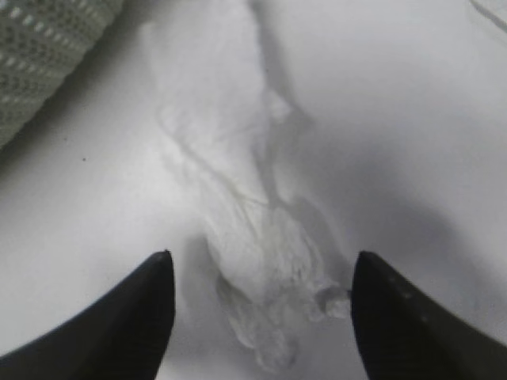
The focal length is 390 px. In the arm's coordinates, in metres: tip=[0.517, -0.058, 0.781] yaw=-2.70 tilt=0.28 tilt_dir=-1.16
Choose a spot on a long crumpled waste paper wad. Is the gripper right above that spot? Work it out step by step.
Long crumpled waste paper wad: pixel (254, 229)
Where the gripper would land: (262, 271)
Offset right in the picture ≈ -0.003 m
Offset up in the picture ≈ 0.014 m
Picture right, in the arm's axes = (cos(yaw), sin(yaw)) = (cos(-2.70), sin(-2.70)) = (-0.904, -0.427)
Picture up, in the arm's axes = (-sin(yaw), cos(yaw)) = (0.427, -0.904)
Move = offset right × picture right + offset up × picture up = -0.003 × (-0.904, -0.427) + 0.014 × (0.427, -0.904) = (0.009, -0.011) m
New position = tip + move = (0.517, -0.058) + (0.009, -0.011) = (0.526, -0.069) m
Distance to move = √(0.009² + (-0.011)²) = 0.014 m
Lined up (within 0.02 m)? 0.014 < 0.02, so yes
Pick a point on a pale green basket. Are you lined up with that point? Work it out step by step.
Pale green basket: pixel (40, 55)
Where the gripper would land: (262, 271)
Offset right in the picture ≈ -0.061 m
Offset up in the picture ≈ 0.065 m
Picture right, in the arm's axes = (cos(yaw), sin(yaw)) = (cos(-2.70), sin(-2.70)) = (-0.904, -0.427)
Picture up, in the arm's axes = (-sin(yaw), cos(yaw)) = (0.427, -0.904)
Move = offset right × picture right + offset up × picture up = -0.061 × (-0.904, -0.427) + 0.065 × (0.427, -0.904) = (0.083, -0.033) m
New position = tip + move = (0.517, -0.058) + (0.083, -0.033) = (0.600, -0.091) m
Distance to move = √(0.083² + (-0.033)²) = 0.089 m
Lined up (within 0.02 m)? 0.089 ≥ 0.02, so no
